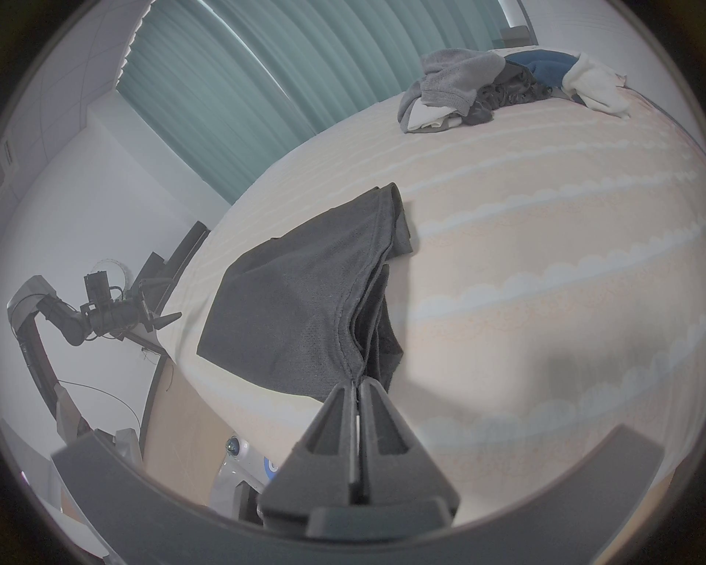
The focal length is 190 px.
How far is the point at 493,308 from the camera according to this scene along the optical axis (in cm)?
9.7

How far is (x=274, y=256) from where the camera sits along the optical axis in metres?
0.236

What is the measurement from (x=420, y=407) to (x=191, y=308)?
1.885ft

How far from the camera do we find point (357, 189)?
265 mm

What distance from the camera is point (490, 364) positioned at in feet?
0.271

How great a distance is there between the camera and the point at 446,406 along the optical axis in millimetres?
83

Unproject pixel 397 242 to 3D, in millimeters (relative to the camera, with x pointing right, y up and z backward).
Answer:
(36, 32, -148)

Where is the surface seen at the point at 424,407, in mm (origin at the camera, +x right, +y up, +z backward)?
(38, -66, -88)

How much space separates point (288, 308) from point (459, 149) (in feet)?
0.935

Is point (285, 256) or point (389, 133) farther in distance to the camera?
point (389, 133)

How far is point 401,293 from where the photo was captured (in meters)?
0.137

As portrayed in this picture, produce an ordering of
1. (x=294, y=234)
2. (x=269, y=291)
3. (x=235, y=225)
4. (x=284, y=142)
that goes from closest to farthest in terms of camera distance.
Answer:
(x=269, y=291), (x=294, y=234), (x=235, y=225), (x=284, y=142)

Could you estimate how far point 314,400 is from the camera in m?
0.119

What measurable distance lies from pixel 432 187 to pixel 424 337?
0.532 ft

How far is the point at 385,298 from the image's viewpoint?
138 mm

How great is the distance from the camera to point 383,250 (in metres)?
0.142

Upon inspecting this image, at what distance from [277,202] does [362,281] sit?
0.440 meters

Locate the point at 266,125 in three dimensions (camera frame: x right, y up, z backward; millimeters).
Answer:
(-785, 1436, -1334)

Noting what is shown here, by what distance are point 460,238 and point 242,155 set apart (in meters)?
2.355

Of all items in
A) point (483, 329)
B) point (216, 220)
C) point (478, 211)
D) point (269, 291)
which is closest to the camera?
point (483, 329)

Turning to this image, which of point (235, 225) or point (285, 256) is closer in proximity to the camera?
point (285, 256)

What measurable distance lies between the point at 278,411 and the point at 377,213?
18.8 centimetres

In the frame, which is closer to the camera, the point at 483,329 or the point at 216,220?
the point at 483,329
